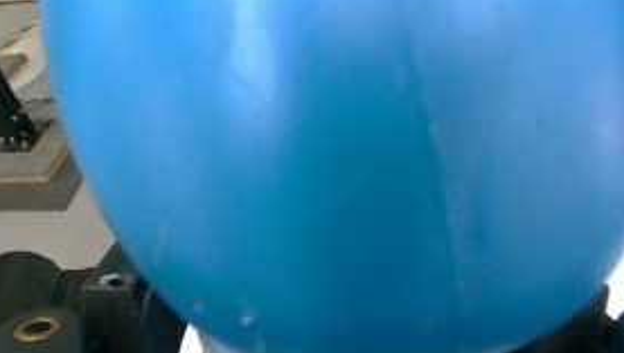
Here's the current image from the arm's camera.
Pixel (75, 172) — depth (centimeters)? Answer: I'd say 139.6 centimeters.
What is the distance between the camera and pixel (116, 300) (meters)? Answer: Roughly 0.070 meters from the viewpoint.
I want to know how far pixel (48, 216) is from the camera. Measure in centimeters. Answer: Approximately 125.7 centimeters.
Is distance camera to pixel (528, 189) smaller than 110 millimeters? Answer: Yes
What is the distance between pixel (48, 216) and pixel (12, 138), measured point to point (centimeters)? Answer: The distance is about 37.8 centimeters.
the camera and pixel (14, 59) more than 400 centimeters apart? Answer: No
